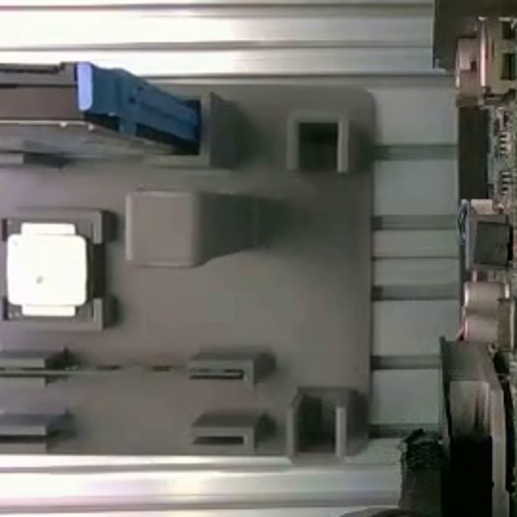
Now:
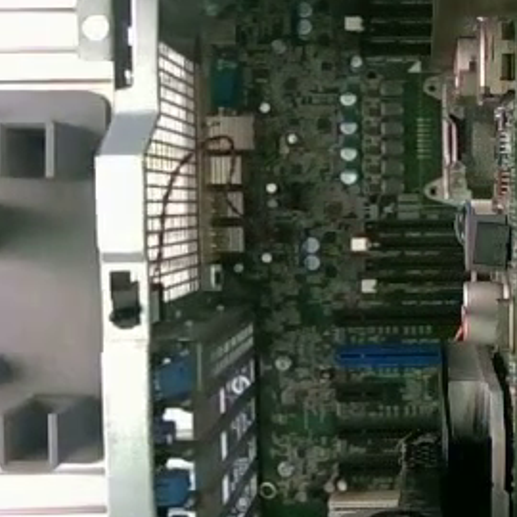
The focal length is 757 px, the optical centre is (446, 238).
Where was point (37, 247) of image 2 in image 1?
[303, 242]
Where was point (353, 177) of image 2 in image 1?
out of view
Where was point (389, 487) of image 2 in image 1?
out of view
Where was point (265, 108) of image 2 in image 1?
out of view
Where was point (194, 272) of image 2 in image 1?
hidden
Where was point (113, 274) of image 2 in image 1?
out of view
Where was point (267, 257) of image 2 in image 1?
out of view
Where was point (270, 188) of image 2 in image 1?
out of view
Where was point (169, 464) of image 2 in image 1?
out of view
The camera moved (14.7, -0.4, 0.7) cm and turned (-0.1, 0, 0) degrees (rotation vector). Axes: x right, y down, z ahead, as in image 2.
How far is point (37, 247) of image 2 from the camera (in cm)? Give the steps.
Same point in image 1: (303, 242)
Lens distortion: small
Without the rotation = (303, 242) rotated by (0.1, 0, 0) degrees = (303, 241)
Disparity in x = 303 - 37 = 266 px
Pixels from centre = 303 - 446 = -143 px
Depth = (focal length * move right - pixels from centre * move ahead) / disparity = (757 * 14.7 - (-143) * 0.7) / 266 = (11127.9 - (-100.1)) / 266 = 11228 / 266 = 42.2 cm
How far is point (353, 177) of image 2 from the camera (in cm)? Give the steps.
Same point in image 1: out of view, so can't triangulate
Estimated depth: about 39.7 cm
